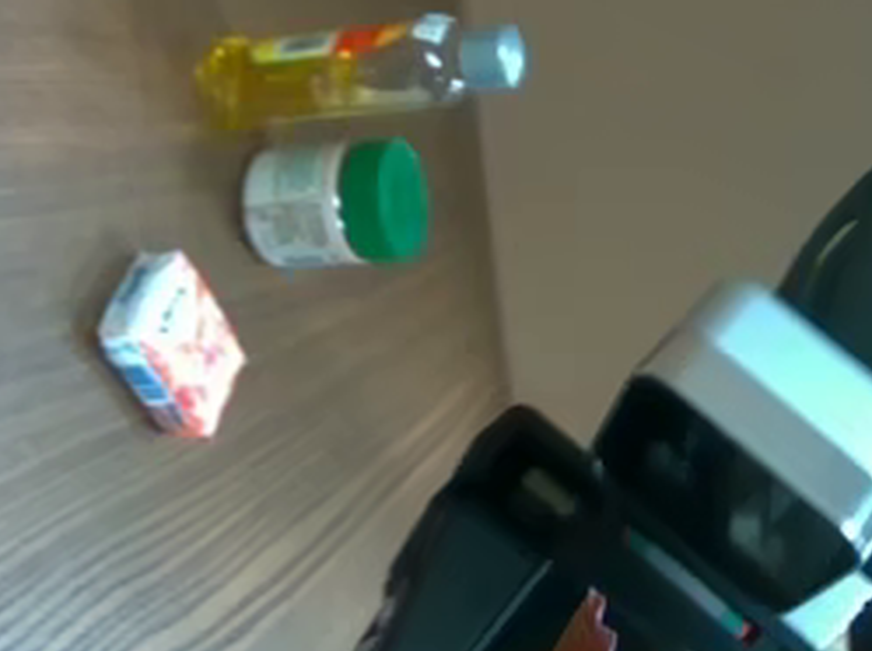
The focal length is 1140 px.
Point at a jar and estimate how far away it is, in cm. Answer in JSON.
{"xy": [330, 194], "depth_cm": 59.3}
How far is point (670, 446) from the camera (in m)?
0.177
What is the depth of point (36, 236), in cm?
45.9
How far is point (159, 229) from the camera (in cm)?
53.8
